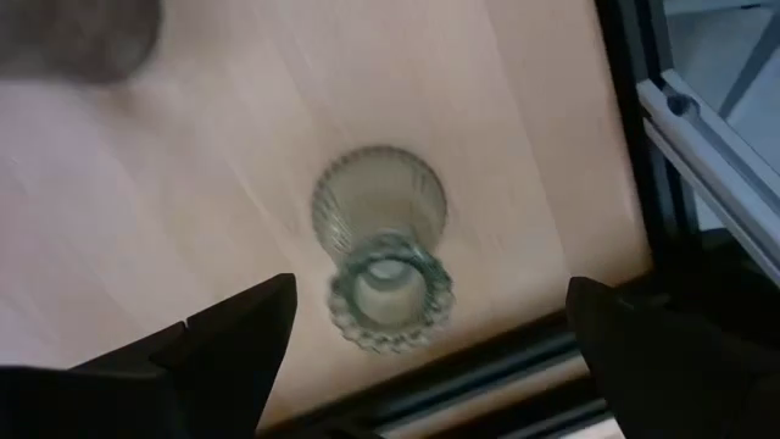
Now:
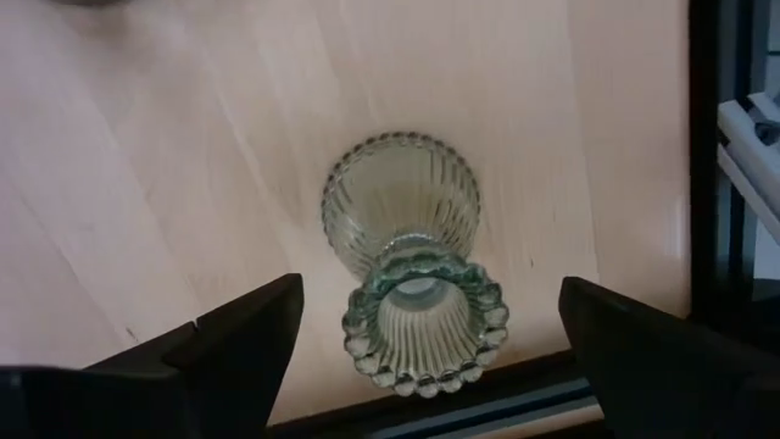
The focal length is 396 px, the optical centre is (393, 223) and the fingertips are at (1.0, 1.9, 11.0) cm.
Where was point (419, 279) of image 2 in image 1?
[381, 262]
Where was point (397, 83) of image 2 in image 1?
[361, 108]
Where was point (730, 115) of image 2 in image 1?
[647, 93]
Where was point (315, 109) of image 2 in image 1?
[296, 140]
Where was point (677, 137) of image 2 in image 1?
[607, 116]
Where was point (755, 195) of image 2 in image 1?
[681, 162]
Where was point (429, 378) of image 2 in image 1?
[400, 337]
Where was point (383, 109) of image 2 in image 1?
[352, 130]
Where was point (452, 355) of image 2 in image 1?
[418, 319]
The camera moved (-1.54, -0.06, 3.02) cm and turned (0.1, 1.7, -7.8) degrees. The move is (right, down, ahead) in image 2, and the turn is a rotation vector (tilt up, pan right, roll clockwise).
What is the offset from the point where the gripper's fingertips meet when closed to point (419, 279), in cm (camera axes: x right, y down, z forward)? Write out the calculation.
In image 1: (381, 262)
Lens distortion: small
Without the rotation = (381, 262) rotated by (-0.1, -1.7, 7.8) degrees = (364, 260)
Shift in x = 364 - 419 = -55 px
Pixels from centre = 364 - 393 = -29 px
Depth = (focal length * move right - pixels from centre * move ahead) / shift = (396 * (-1.54) - (-29) * 3.02) / (-55) = (-609.84 - (-87.58)) / (-55) = -522.26 / (-55) = 9.5 cm
Right of the camera = (x - centre x) * depth / focal length = (419 - 393) * 9.5 / 396 = 0.6 cm
Down from the camera = (y - centre y) * depth / focal length = (279 - 223) * 9.5 / 396 = 1.3 cm
Offset = (right, down, depth) - fingertips = (0.6, 1.3, 9.5) - (1.0, 1.9, 11.0) = (-0.4, -0.6, -1.5) cm
If I closed now, would that point be between the fingertips? maybe
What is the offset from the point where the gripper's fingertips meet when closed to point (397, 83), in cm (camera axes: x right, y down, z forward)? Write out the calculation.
In image 1: (361, 108)
Lens distortion: small
Without the rotation = (361, 108) rotated by (-0.1, -1.7, 7.8) degrees = (365, 104)
Shift in x = 365 - 397 = -32 px
Pixels from centre = 365 - 393 = -28 px
Depth = (focal length * move right - pixels from centre * move ahead) / shift = (396 * (-1.54) - (-28) * 3.02) / (-32) = (-609.84 - (-84.56)) / (-32) = -525.28 / (-32) = 16.4 cm
Right of the camera = (x - centre x) * depth / focal length = (397 - 393) * 16.4 / 396 = 0.2 cm
Down from the camera = (y - centre y) * depth / focal length = (83 - 223) * 16.4 / 396 = -5.8 cm
Offset = (right, down, depth) - fingertips = (0.2, -5.8, 16.4) - (1.0, 1.9, 11.0) = (-0.8, -7.7, 5.4) cm
If I closed now, would that point be between the fingertips? no
